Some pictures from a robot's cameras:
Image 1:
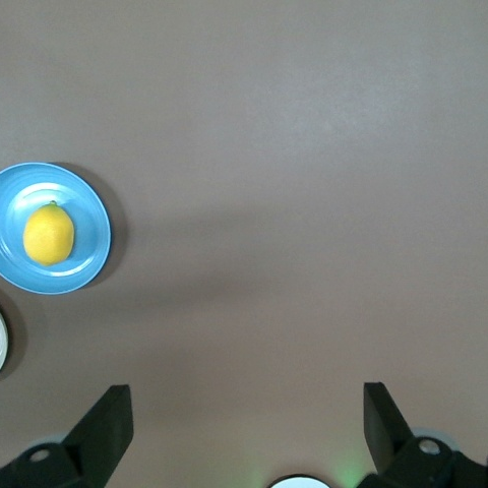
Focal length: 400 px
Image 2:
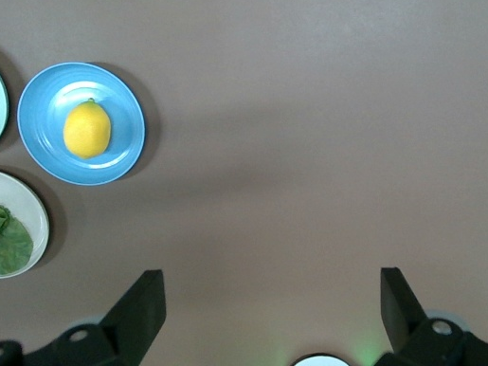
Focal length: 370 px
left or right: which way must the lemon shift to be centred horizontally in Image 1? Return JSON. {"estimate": "right"}
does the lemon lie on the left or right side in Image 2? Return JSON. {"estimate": "left"}
